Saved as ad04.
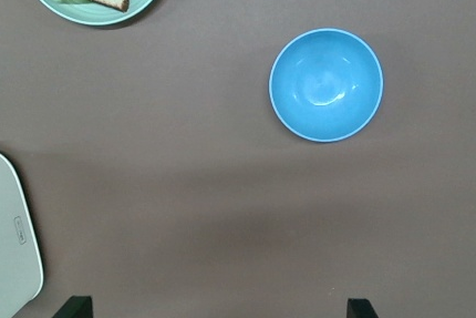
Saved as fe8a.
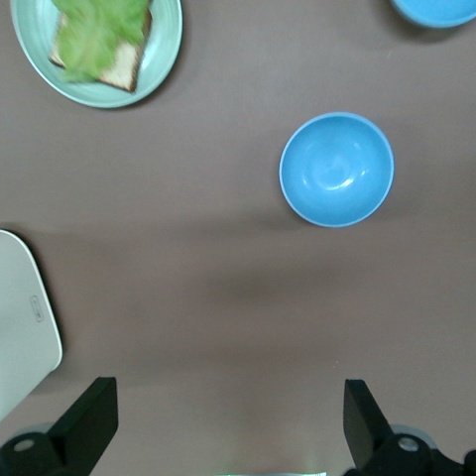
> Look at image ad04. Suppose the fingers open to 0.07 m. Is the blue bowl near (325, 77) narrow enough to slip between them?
No.
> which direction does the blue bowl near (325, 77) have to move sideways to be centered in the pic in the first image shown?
left
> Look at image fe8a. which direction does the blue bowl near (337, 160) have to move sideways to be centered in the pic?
left
